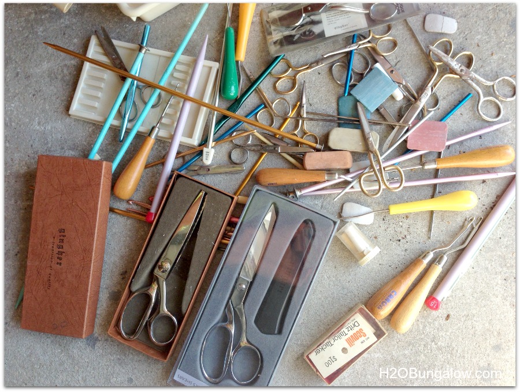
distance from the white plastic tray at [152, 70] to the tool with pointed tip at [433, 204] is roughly 43.3 centimetres
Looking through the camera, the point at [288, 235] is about 76.3 centimetres away.
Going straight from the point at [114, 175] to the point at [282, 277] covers 27.7 centimetres.
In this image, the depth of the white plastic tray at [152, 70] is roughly 82.1 centimetres.
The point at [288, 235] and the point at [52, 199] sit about 32.2 centimetres from each other.
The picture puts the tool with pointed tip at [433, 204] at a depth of 79.5 centimetres.
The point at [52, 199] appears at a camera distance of 78.5 centimetres.
